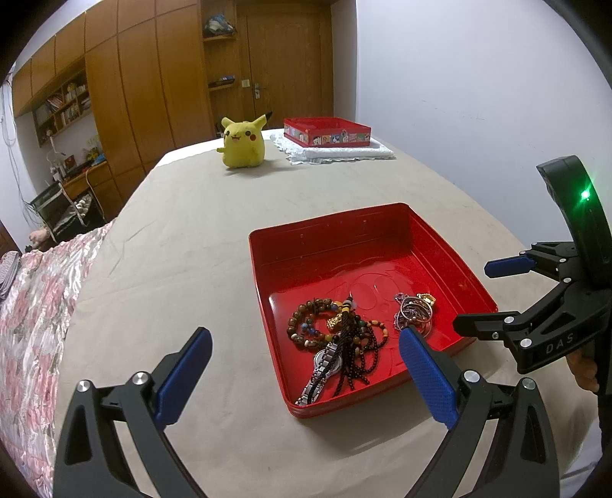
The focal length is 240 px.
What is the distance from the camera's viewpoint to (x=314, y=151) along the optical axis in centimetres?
62.8

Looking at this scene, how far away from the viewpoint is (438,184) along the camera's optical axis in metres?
0.563

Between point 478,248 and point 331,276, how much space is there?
30.4 centimetres

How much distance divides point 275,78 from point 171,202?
2.285 m

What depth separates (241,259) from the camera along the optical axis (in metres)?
0.362

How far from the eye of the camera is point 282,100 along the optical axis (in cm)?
214.3

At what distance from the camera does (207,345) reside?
10.4 cm

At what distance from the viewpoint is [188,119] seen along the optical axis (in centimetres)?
153.5

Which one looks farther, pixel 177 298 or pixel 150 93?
pixel 150 93

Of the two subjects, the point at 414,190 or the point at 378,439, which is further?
the point at 414,190

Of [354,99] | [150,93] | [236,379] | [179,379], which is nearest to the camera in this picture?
[179,379]

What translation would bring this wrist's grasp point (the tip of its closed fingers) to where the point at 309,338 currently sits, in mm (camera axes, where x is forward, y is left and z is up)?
(130, -4, -55)

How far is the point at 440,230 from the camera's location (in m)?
0.408

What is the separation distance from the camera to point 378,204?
0.472m

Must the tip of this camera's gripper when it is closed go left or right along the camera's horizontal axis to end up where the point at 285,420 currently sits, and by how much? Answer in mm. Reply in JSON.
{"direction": "left", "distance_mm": 20}

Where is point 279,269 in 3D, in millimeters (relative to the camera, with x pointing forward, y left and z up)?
(340, 38, -13)

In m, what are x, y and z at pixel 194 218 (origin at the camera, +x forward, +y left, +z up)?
(0.456, 0.239, 0.089)

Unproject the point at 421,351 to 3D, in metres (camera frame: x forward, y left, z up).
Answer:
(0.089, -0.051, -0.040)

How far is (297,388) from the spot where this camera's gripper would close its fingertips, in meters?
0.136

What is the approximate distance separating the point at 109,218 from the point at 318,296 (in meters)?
2.619

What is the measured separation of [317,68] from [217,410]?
2.885m

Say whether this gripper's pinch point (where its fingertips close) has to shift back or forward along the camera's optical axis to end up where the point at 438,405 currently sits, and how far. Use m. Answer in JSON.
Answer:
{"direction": "back", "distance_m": 0.064}

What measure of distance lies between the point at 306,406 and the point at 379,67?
2059mm

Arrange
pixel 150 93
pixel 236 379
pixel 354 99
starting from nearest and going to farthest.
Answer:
1. pixel 236 379
2. pixel 150 93
3. pixel 354 99

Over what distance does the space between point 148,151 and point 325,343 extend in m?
2.214

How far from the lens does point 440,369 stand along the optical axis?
0.247ft

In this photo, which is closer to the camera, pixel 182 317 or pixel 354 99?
pixel 182 317
